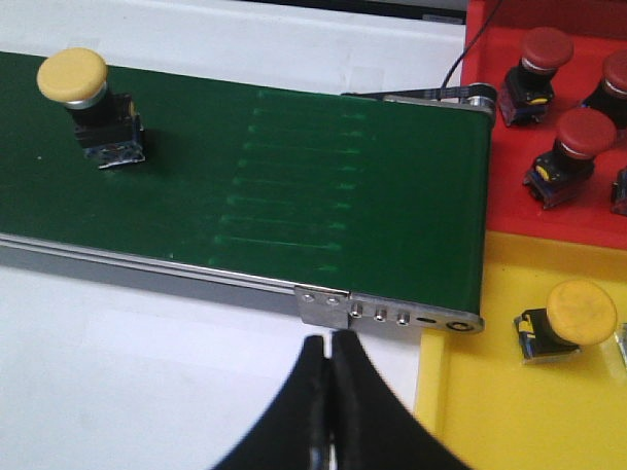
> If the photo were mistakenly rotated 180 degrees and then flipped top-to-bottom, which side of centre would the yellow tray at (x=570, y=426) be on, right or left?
left
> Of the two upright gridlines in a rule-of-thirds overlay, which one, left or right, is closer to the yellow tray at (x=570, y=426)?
right
